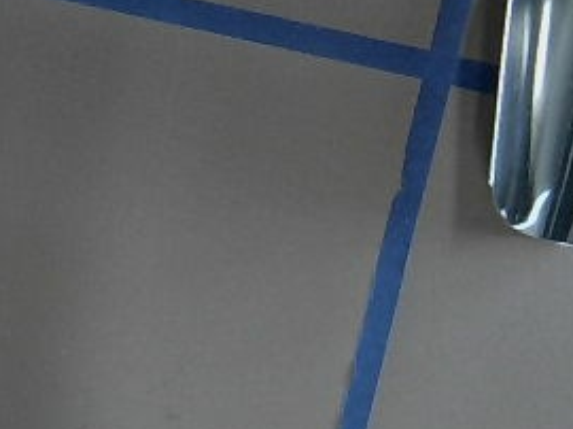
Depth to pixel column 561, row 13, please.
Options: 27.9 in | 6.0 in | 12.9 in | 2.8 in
12.9 in
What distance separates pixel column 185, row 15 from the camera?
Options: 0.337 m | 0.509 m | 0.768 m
0.337 m
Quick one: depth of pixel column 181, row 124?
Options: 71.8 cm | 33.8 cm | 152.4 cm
33.8 cm
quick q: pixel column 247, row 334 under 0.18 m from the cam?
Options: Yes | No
No
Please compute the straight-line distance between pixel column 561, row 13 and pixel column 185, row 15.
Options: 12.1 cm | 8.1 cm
12.1 cm
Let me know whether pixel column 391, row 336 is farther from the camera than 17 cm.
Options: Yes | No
Yes
